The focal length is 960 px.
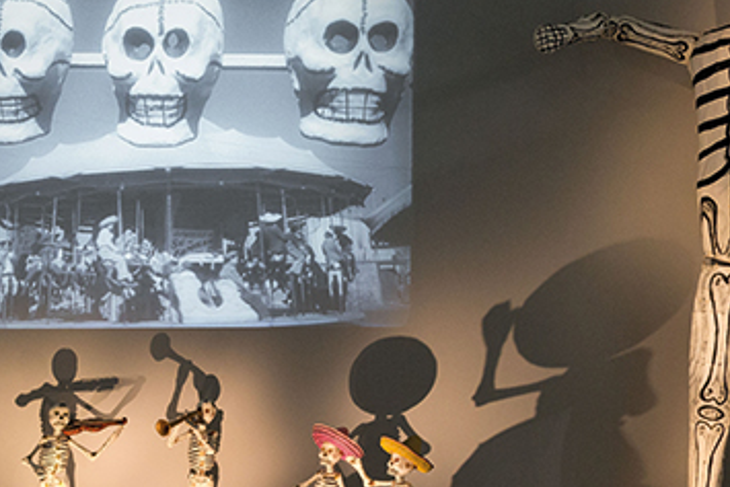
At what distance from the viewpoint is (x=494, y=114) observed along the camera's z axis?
4166 mm

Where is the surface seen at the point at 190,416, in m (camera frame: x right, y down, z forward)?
(-0.66, 0.65, 3.51)

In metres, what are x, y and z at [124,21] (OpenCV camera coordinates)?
(-1.03, -0.95, 4.08)

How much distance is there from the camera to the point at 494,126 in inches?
164

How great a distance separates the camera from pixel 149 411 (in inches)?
154

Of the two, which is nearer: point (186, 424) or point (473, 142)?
point (186, 424)

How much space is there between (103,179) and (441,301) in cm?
152

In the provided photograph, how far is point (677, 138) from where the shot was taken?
420 cm

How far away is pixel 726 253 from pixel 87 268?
98.1 inches

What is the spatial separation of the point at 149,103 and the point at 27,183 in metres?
0.62

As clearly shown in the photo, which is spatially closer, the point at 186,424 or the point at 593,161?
the point at 186,424

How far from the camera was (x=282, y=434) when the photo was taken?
3968 mm

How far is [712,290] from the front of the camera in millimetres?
3561

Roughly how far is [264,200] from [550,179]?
1211 mm

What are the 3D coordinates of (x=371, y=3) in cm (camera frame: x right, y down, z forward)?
(2, -102, 417)

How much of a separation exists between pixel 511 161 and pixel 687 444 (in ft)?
4.56

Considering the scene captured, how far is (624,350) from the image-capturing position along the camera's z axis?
410 cm

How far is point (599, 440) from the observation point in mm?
4054

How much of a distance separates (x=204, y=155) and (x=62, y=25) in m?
0.82

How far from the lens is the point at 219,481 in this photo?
12.7 feet
